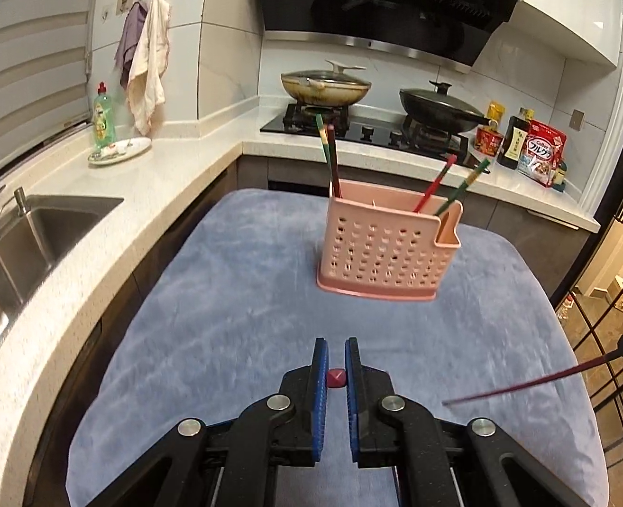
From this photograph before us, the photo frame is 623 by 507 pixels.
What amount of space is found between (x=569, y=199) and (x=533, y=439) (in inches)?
43.98

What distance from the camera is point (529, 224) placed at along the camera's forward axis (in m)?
0.793

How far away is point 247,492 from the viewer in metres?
0.045

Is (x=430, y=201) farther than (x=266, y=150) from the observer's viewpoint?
No

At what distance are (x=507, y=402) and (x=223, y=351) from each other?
1.209 feet

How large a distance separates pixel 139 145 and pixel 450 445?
91.6cm

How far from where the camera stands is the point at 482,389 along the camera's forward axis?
0.299m

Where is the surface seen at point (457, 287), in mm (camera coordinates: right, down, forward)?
(247, 57, 449)

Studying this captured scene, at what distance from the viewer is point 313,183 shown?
83.8 centimetres

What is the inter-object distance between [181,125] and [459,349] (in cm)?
88.4

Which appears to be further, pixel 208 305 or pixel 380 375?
pixel 208 305

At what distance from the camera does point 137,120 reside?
72.2 cm

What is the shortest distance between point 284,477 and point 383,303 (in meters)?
0.274

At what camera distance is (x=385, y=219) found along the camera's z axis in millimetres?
336

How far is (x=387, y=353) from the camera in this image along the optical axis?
34.0cm

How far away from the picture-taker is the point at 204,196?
60.6 centimetres

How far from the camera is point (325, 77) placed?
830 mm

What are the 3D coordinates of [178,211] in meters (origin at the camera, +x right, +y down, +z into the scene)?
(-0.250, -0.080, 0.505)

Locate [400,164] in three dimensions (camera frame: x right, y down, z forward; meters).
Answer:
(0.241, -0.249, 0.755)

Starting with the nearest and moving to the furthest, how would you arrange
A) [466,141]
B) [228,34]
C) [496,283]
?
[496,283], [228,34], [466,141]

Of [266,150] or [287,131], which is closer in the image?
[266,150]

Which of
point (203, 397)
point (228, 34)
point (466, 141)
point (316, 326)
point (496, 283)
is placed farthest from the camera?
point (466, 141)

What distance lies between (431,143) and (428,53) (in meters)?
0.445
